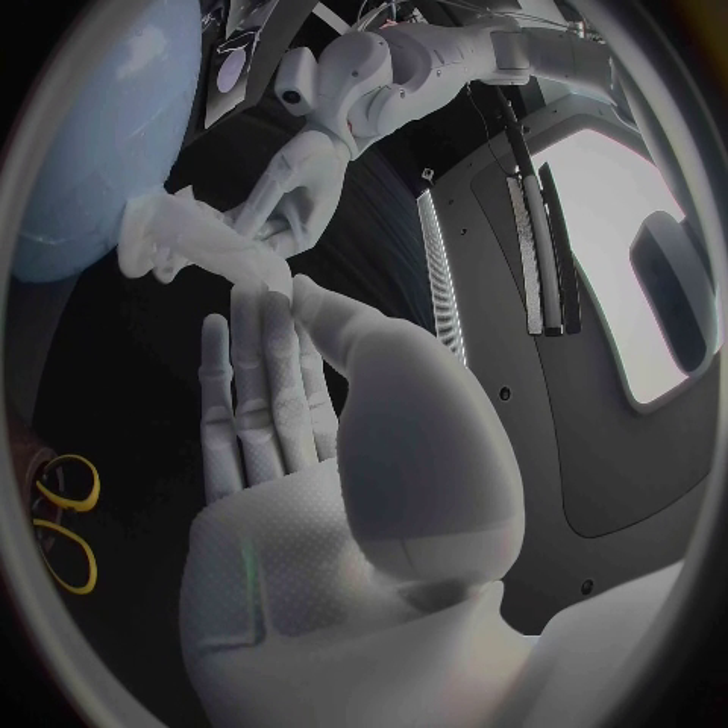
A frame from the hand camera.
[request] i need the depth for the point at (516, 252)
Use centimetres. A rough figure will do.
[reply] The camera sees the point at (516, 252) at a depth of 125 cm.
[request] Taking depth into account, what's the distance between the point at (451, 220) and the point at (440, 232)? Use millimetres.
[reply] From the point at (451, 220) to the point at (440, 232) it is 167 mm.
